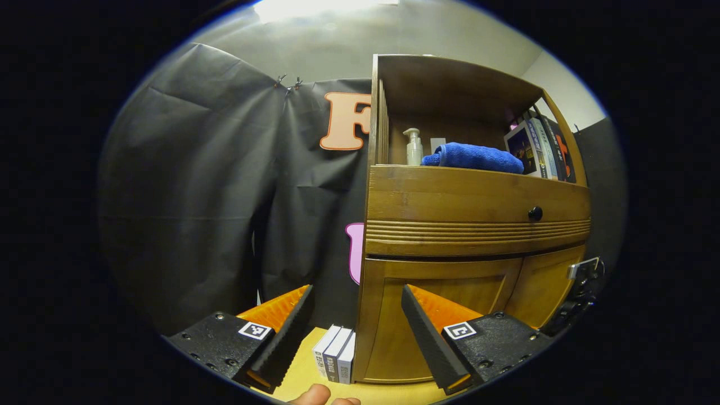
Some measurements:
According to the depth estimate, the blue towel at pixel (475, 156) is 24.7 centimetres from the camera.
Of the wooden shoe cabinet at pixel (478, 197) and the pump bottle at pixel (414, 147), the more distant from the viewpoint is the pump bottle.
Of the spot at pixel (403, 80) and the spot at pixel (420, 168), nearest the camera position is the spot at pixel (420, 168).
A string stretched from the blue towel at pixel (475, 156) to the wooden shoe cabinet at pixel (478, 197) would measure 9.1 centimetres.
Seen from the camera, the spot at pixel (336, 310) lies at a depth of 58.7 centimetres.
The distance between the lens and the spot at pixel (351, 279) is 59.1 centimetres.
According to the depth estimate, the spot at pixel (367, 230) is 25.0 centimetres from the camera.
